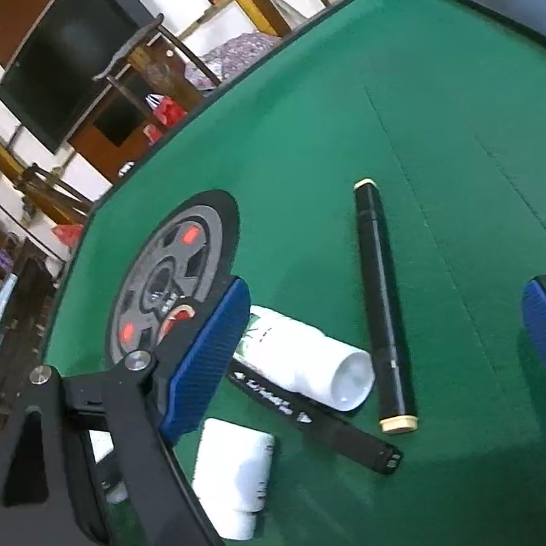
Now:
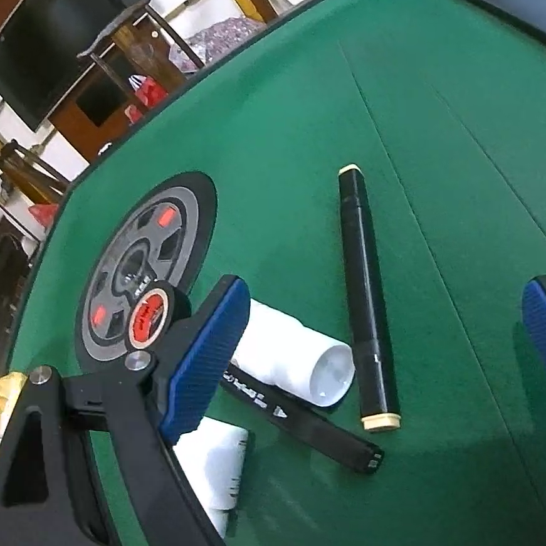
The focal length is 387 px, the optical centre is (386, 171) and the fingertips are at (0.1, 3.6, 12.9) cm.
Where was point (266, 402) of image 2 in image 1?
[291, 408]
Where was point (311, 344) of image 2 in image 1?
[332, 351]
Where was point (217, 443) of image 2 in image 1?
[245, 448]
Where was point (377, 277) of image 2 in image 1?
[393, 285]
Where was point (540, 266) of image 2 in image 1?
[543, 266]
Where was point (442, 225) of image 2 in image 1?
[454, 232]
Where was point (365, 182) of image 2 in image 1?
[380, 194]
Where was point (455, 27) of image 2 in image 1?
[462, 36]
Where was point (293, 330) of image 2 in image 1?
[314, 339]
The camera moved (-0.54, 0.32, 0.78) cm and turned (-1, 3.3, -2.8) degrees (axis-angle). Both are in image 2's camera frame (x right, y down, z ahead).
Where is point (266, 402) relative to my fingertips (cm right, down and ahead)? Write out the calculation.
Match in image 1: (291, 408)
Lens distortion: too large to triangulate
Depth by eye ≈ 13.8 cm
Right of the camera ≈ -5.1 cm
Down from the camera ≈ 9.9 cm
Offset = (right, down, depth) - fingertips = (-5.1, 9.9, 13.8) - (0.1, 3.6, 12.9) = (-5.2, 6.3, 0.9) cm
If I closed now, would that point be between the fingertips? no
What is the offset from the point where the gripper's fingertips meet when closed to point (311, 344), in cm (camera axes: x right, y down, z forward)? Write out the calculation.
Match in image 1: (332, 351)
Lens distortion: significant, but it mostly cancels in the depth
Corrected for the turn = (332, 351) rotated by (1, -3.3, 2.8) degrees = (301, 341)
Shift in x = 301 - 311 = -10 px
Pixels from centre = 301 - 386 = -85 px
Depth = (focal length · move right - pixels from centre · move ahead) / shift = (387 · (-0.54) - (-85) · 0.78) / (-10) = (-208.98 - (-66.3)) / (-10) = -142.68 / (-10) = 14.3 cm
Right of the camera ≈ -3.0 cm
Down from the camera ≈ 7.0 cm
Offset = (right, down, depth) - fingertips = (-3.0, 7.0, 14.3) - (0.1, 3.6, 12.9) = (-3.1, 3.4, 1.4) cm
If I closed now, would that point be between the fingertips? no
